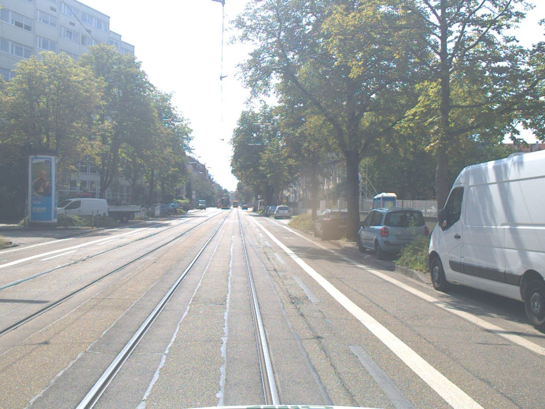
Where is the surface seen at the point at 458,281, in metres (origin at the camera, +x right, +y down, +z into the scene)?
(3.57, 1.41, 10.63)

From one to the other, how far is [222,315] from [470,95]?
418 inches

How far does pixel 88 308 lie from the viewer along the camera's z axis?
7.94 metres

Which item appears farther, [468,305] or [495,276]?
[468,305]

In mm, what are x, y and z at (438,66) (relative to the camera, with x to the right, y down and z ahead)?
(4112, -3239, 13682)

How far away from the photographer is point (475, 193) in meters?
9.85

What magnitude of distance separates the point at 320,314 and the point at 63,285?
515 cm

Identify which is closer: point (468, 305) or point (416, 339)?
point (416, 339)

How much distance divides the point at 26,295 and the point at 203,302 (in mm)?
3020

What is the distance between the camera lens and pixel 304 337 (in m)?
6.62

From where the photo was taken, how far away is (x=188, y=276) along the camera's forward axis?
38.1 feet

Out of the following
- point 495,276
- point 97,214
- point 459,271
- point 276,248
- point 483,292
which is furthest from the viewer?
point 97,214

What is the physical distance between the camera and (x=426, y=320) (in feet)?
26.1

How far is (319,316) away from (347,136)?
68.9ft

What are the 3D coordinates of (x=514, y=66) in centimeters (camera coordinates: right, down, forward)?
(536, -290, 1228)

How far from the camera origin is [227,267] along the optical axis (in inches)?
538

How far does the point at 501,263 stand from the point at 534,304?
2.80ft

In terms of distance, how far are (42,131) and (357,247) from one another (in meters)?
22.3

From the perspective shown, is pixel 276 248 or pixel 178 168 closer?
pixel 276 248

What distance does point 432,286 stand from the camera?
1201cm

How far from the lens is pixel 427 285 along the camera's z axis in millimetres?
12186

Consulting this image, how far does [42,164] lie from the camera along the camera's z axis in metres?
30.3

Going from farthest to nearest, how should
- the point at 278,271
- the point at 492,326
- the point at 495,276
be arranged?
the point at 278,271 → the point at 495,276 → the point at 492,326
